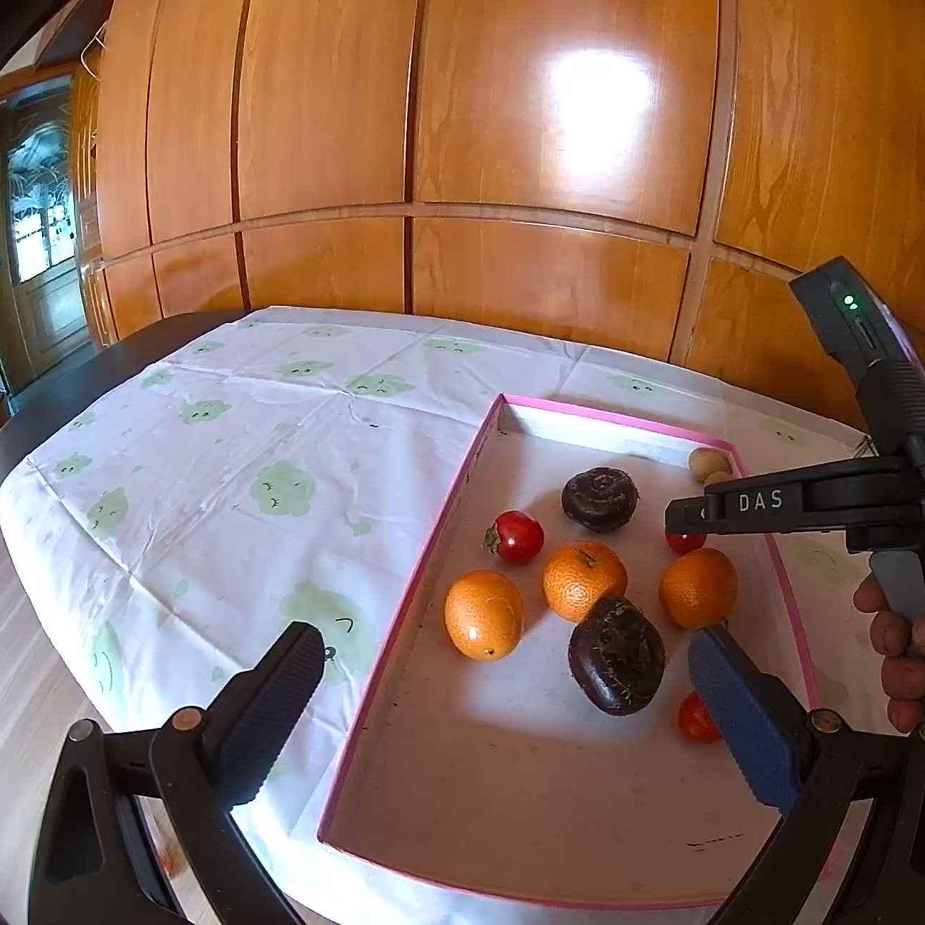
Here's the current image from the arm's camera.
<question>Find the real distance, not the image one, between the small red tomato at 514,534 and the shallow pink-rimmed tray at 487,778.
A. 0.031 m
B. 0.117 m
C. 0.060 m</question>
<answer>B</answer>
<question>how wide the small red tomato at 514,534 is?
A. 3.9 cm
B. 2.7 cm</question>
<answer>B</answer>
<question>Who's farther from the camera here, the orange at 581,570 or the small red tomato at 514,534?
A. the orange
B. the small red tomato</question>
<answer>B</answer>
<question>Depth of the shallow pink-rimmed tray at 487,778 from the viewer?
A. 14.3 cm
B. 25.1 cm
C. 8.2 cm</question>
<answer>A</answer>
